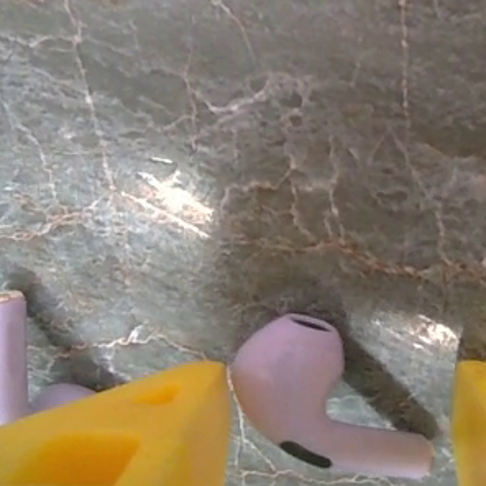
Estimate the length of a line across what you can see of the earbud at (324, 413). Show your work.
True size ≈ 2.7 cm
Edges: (256, 332), (375, 474)
Apparent size = √((375 - 256)² + (474 - 332)²) = 185 px
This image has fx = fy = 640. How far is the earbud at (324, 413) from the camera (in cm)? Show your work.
Distance from the camera = focal length · true size / apparent size = 640 · 2.7 / 185 = 9.3 cm
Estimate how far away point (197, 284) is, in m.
0.097
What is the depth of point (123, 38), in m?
0.086
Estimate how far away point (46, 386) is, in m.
0.110
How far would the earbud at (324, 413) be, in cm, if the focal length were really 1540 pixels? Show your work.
Distance from the camera = focal length · true size / apparent size = 1540 · 2.7 / 185 = 22.5 cm
